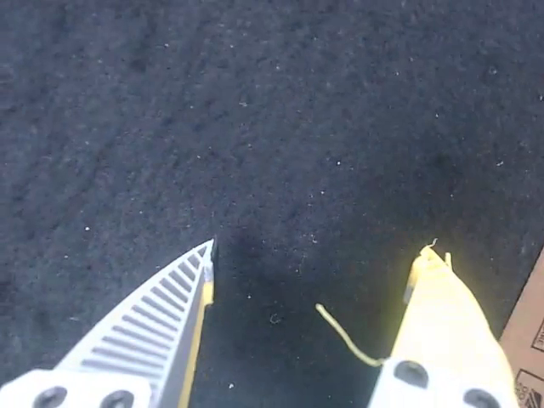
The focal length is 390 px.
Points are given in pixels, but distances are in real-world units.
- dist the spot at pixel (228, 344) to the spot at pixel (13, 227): 3.4 inches
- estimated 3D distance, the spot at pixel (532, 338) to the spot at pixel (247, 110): 5.4 inches
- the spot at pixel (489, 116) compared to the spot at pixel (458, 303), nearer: the spot at pixel (458, 303)
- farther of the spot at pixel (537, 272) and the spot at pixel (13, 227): the spot at pixel (537, 272)
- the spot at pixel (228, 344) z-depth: 5.6 inches
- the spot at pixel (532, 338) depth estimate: 5.7 inches
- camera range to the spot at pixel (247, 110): 5.8 inches
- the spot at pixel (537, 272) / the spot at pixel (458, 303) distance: 3.2 inches
